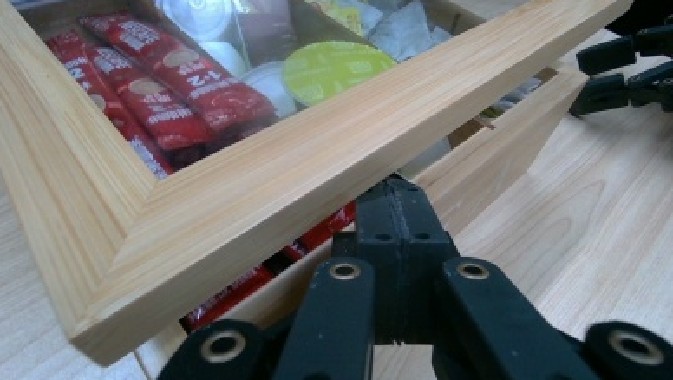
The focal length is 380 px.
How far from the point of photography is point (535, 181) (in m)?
0.244

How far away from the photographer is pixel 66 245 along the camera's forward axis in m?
0.071

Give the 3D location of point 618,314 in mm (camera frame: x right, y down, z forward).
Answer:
(146, 65, 189)

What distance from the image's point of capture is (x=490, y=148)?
0.154 m

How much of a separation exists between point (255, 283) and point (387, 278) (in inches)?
1.41

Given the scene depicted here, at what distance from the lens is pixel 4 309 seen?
0.171m

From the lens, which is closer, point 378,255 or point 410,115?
point 378,255

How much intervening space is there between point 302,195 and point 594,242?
0.695 feet

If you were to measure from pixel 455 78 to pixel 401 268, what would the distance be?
0.229ft

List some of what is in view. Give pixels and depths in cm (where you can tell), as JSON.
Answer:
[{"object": "raised glass-paned lid", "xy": [267, 196]}, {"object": "yellow-green capsule", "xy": [339, 66], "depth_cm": 16.4}]

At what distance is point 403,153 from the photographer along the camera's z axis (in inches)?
3.93

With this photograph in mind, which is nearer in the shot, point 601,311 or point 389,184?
point 389,184

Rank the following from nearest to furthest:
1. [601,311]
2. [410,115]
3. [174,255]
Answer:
[174,255] → [410,115] → [601,311]

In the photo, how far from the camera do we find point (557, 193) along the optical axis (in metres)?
0.239

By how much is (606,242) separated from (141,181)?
0.805 ft

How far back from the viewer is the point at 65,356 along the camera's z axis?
0.527ft

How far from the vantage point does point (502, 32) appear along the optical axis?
0.158m

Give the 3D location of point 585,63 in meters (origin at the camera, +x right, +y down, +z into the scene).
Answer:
(0.223, -0.113, 0.327)
